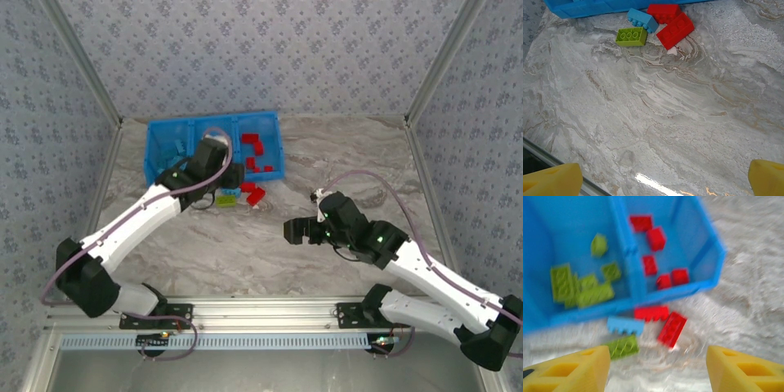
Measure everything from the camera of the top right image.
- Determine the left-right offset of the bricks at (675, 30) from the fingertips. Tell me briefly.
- 2.3 cm right to line up with the bricks at (675, 30).
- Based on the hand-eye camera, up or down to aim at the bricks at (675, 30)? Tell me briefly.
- Should be up.
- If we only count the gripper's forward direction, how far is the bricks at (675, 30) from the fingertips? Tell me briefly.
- 26.5 cm in the pointing direction.
